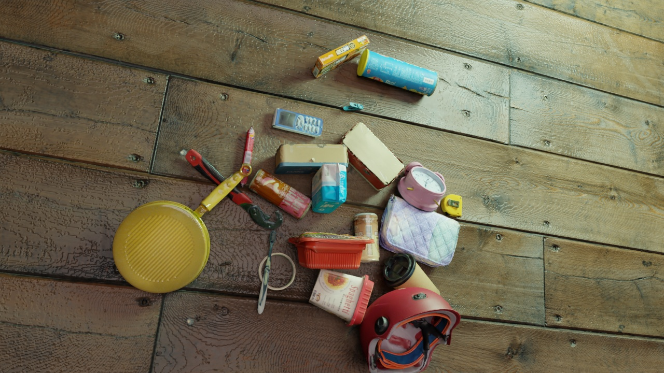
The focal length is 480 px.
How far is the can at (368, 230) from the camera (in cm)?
115.7
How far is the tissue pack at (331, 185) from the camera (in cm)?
111.7
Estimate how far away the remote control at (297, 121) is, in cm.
119.1
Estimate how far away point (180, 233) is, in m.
0.999
